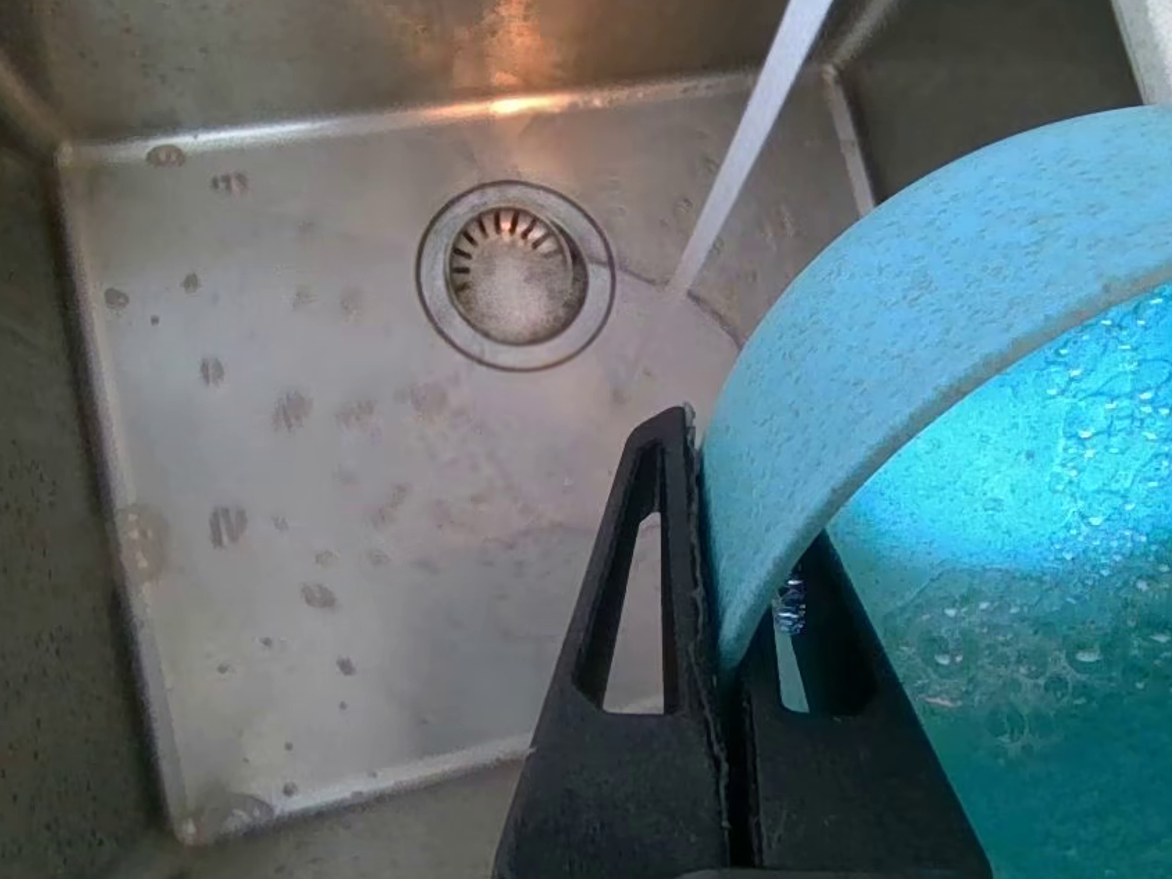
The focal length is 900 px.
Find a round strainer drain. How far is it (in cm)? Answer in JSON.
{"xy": [517, 260], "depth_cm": 52.3}
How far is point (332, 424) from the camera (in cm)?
48.7
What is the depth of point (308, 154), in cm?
50.3
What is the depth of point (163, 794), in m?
0.439
